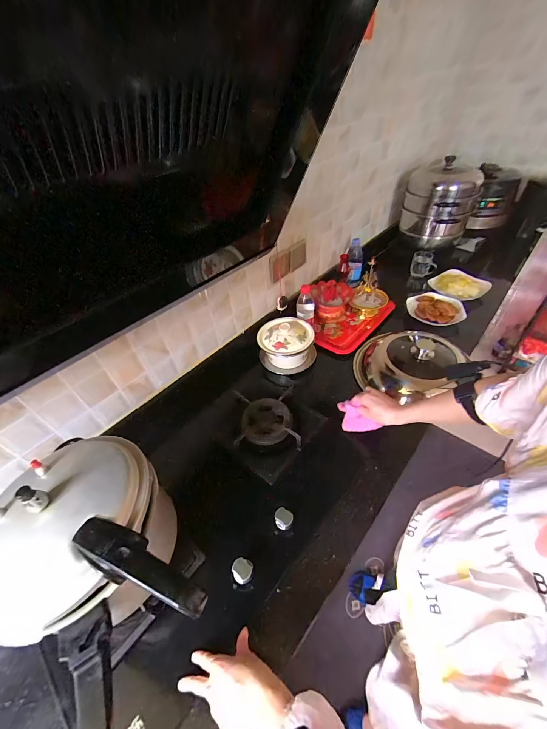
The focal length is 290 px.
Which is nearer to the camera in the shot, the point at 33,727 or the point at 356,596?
the point at 33,727

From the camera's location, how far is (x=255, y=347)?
95.3 cm

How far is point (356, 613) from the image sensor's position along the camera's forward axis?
1.141 m

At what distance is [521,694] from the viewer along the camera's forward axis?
0.215 metres

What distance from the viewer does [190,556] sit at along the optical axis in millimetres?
570

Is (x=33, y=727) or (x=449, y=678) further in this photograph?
(x=33, y=727)

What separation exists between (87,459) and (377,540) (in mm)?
1288

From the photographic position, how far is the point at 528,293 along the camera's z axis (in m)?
1.762

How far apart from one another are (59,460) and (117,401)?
0.248 metres

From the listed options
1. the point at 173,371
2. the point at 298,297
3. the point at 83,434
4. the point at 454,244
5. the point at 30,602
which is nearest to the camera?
the point at 30,602

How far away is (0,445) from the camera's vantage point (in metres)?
0.554

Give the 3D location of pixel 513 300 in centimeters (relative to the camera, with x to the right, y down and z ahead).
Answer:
(149.1, -39.8, 179.3)

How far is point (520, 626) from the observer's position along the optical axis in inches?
9.01

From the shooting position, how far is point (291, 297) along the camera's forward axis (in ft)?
3.445

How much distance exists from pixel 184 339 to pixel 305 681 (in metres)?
1.242

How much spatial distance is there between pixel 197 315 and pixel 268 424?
0.350 metres

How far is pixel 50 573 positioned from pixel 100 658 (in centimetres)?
12.8

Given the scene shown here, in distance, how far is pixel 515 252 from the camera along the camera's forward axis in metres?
1.493

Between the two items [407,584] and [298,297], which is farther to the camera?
[298,297]

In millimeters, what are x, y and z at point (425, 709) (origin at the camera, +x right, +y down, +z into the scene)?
(160, 363, 303)

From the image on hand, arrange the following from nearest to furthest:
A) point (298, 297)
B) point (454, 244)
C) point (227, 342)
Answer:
point (227, 342)
point (298, 297)
point (454, 244)

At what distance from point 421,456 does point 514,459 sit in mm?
861

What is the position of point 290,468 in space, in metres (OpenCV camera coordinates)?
(0.043, 0.258, 0.715)
